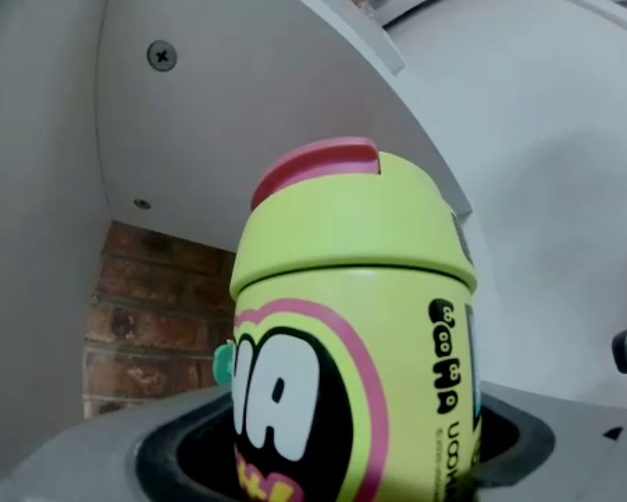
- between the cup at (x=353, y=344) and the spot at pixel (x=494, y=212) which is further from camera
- The spot at pixel (x=494, y=212).
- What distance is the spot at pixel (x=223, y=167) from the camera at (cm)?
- About 13.2 centimetres.
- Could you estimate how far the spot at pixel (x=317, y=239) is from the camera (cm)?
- About 7.0 centimetres.
